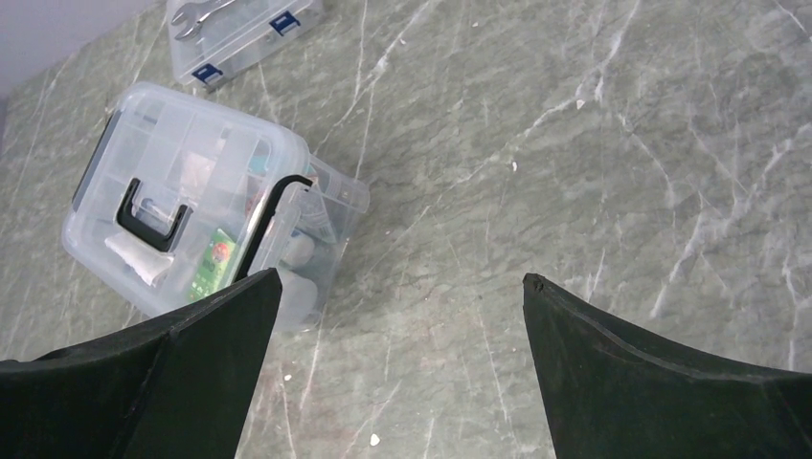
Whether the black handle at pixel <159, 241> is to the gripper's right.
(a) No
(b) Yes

a

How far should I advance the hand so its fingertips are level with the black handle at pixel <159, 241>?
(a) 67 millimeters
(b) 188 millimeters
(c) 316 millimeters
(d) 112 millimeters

d

